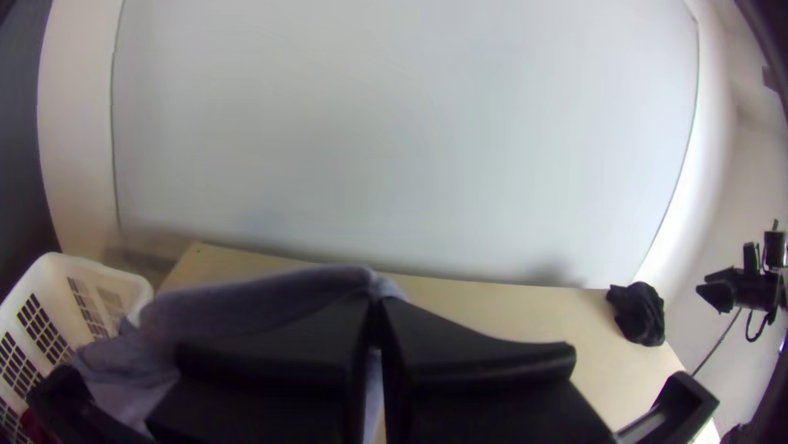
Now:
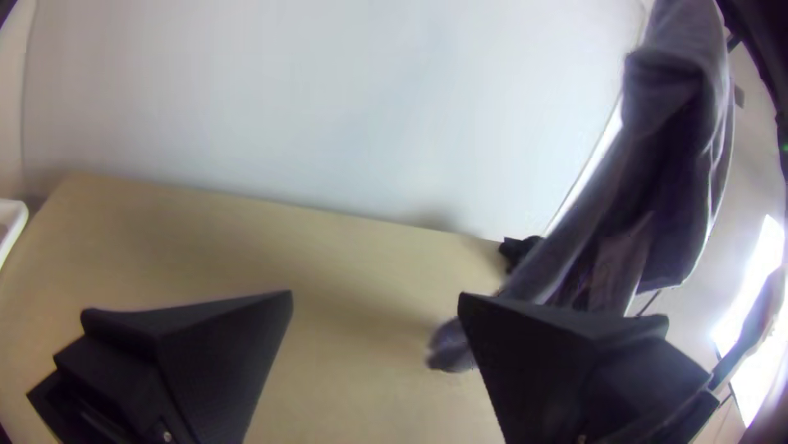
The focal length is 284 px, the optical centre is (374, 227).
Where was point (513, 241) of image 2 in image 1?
[618, 288]
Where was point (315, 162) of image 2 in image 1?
[447, 232]
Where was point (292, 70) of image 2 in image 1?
[424, 146]
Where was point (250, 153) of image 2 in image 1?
[386, 226]
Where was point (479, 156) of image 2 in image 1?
[585, 210]
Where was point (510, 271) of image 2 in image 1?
[618, 319]
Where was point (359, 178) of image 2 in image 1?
[485, 244]
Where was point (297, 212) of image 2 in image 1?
[441, 285]
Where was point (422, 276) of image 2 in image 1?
[551, 335]
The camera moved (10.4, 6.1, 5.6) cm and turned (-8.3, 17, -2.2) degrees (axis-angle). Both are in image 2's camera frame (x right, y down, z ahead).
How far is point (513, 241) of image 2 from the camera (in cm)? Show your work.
Same point in image 1: (618, 288)
Lens distortion: too large to triangulate
Estimated depth ≈ 69.7 cm
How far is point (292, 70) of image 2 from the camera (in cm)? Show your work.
Same point in image 1: (424, 146)
Lens distortion: too large to triangulate
Estimated depth ≈ 46.4 cm
